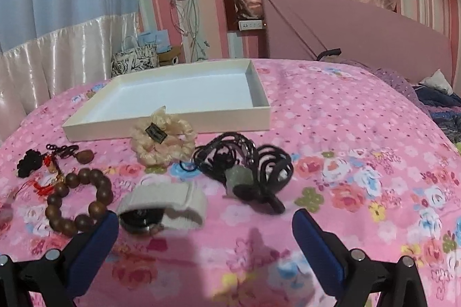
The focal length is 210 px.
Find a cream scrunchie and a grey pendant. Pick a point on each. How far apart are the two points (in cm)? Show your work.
Cream scrunchie: at (163, 140), depth ≈ 24.8 cm
Grey pendant: at (238, 178), depth ≈ 17.4 cm
Gap in the image plane ≈ 8.5 cm
Depth gap = 24.8 - 17.4 = 7.4 cm
Straight-line distance = sqrt(gap in the image plane^2 + depth gap^2) = sqrt(8.5^2 + 7.4^2) = 11.3 cm
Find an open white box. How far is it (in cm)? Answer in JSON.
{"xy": [176, 92], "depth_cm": 40.3}
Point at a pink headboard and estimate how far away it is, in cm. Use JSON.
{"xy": [358, 37], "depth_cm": 91.7}
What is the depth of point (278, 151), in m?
0.166
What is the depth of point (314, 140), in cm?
22.9
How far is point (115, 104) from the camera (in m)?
0.406
